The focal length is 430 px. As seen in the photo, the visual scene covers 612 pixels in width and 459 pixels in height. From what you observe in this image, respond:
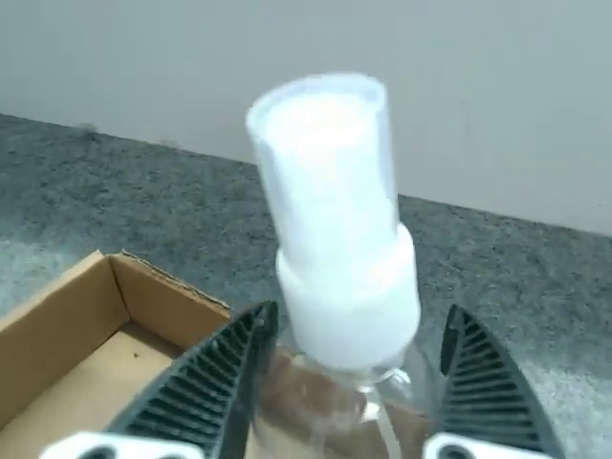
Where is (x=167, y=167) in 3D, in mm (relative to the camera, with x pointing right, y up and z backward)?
(-100, 42, -289)

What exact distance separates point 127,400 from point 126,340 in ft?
0.090

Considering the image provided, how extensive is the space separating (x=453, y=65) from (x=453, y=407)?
0.653ft

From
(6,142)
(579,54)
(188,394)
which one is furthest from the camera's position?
(6,142)

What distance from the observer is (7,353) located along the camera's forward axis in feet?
0.487

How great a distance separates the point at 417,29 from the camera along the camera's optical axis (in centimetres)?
22.6

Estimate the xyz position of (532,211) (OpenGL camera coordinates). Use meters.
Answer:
(0.138, 0.012, -0.277)

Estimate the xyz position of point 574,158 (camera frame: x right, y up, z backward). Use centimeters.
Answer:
(14.8, 4.1, -24.9)

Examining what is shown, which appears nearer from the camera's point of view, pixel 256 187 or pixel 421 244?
pixel 421 244

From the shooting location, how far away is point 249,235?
0.816 feet

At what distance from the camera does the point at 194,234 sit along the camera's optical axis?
246mm

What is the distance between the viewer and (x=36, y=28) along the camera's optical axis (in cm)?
27.6

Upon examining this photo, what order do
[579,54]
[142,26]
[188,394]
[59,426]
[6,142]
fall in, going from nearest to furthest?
[188,394] → [59,426] → [579,54] → [142,26] → [6,142]

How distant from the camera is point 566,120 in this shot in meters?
0.237

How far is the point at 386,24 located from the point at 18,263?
0.227 m

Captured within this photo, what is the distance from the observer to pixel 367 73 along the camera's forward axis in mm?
247

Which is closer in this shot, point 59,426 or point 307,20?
point 59,426

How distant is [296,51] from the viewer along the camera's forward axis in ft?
0.812

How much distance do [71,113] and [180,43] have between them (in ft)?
0.362

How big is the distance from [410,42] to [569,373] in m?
0.182

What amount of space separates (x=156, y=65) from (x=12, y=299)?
6.26 inches

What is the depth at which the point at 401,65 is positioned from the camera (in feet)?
0.786
